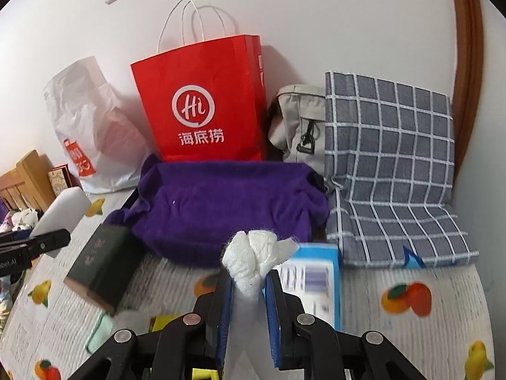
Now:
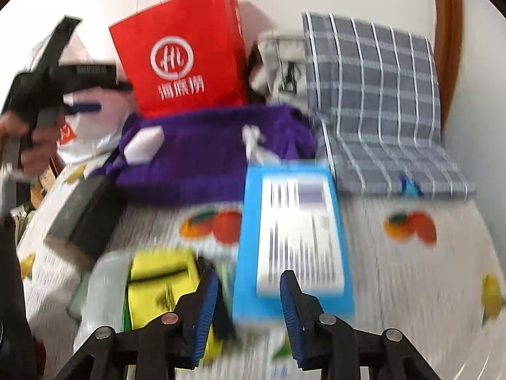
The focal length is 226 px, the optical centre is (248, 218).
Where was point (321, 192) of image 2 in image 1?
[326, 276]
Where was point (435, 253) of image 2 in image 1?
[427, 322]
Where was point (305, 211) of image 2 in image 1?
[309, 295]
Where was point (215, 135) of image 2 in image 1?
[232, 189]
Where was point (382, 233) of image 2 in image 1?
[379, 305]
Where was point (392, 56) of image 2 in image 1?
[411, 117]
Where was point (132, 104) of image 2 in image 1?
[152, 145]
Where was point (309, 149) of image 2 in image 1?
[321, 217]
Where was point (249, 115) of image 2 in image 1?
[266, 172]
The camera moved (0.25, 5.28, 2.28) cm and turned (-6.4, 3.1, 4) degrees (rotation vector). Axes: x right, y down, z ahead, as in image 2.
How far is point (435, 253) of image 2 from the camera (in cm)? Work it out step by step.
Match in image 1: (427, 322)
Lens distortion: too large to triangulate
Depth ≈ 19.9 cm
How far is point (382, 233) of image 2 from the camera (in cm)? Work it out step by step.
Match in image 1: (379, 305)
Lens distortion: too large to triangulate
Depth ≈ 22.8 cm
